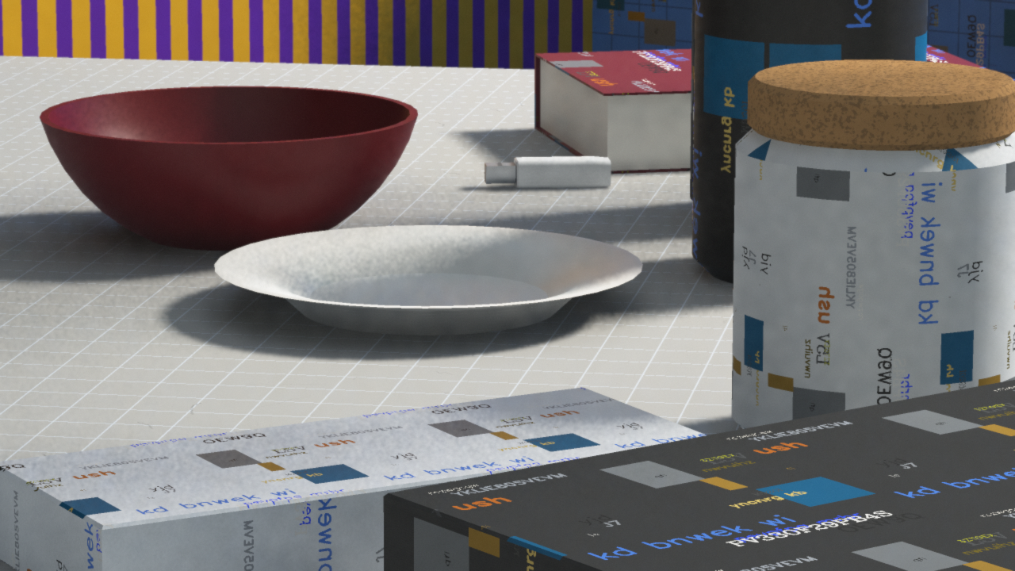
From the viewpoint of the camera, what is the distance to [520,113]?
65.03 inches

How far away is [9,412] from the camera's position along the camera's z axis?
3.577 feet

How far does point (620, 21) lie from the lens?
5207 millimetres

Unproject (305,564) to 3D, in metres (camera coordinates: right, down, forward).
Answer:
(-0.049, 0.068, 0.901)

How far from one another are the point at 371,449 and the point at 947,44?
4.022m

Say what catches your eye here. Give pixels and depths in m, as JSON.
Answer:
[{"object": "bowl", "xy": [228, 175], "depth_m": 1.297}, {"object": "plug", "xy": [551, 172], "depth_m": 1.460}]

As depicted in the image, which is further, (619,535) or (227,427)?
(227,427)

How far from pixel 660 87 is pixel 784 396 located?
1.602ft

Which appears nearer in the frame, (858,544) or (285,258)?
(858,544)

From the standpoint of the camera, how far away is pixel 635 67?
1562 mm

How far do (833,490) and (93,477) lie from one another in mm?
188

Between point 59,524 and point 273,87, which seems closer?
point 59,524

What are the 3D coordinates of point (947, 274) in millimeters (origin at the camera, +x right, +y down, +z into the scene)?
(121, -3, 1015)

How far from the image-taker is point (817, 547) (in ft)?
2.654

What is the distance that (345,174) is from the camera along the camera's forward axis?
131.6 cm

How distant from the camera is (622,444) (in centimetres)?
95.1

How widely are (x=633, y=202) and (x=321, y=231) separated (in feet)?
0.598

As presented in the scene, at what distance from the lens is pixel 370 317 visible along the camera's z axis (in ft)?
3.907
